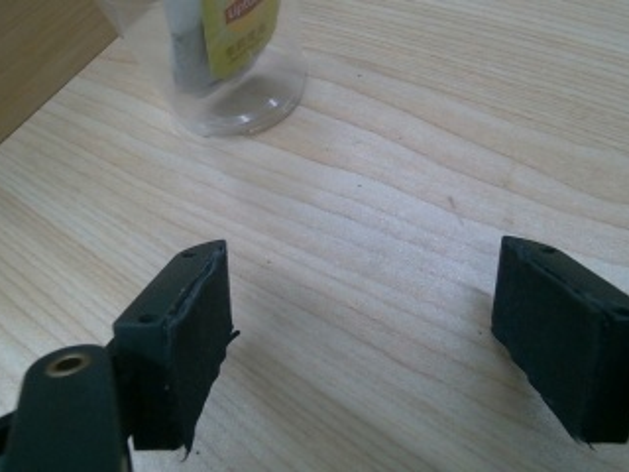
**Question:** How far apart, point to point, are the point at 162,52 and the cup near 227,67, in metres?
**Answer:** 0.018 m

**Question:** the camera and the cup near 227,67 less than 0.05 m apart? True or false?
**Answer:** False

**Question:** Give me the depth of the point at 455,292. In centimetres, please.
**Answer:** 10.9 cm

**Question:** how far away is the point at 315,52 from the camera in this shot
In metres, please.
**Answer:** 0.158 m

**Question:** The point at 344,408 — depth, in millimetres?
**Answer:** 100 mm

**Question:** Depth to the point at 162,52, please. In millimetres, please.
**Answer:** 117 mm

